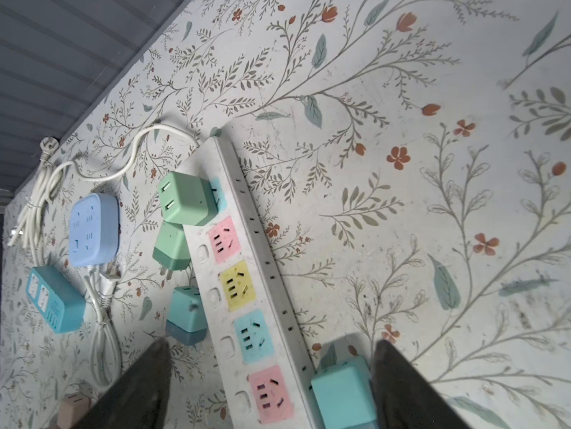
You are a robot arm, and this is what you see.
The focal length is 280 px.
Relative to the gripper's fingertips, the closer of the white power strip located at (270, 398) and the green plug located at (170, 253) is the white power strip.
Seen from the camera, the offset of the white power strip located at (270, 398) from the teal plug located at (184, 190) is 7.9 centimetres to the right, 15.4 centimetres down and 3.4 centimetres back.
